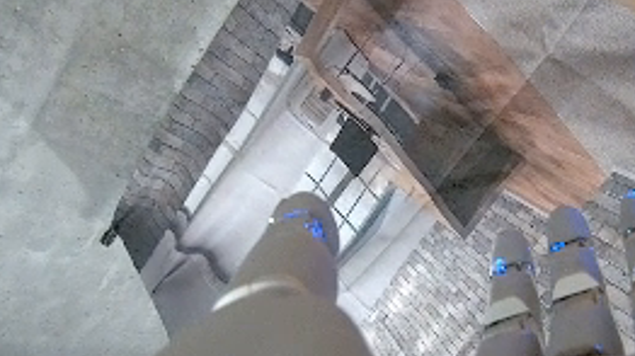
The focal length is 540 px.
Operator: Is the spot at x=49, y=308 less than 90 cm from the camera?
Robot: No
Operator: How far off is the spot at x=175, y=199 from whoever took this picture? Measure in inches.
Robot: 44.0 in
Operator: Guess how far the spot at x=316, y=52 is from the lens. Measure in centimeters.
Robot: 92.5 cm
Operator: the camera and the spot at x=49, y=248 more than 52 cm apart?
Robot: Yes
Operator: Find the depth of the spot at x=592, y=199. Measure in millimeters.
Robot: 564 mm
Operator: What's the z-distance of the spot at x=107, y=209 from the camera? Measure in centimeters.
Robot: 127.9 cm
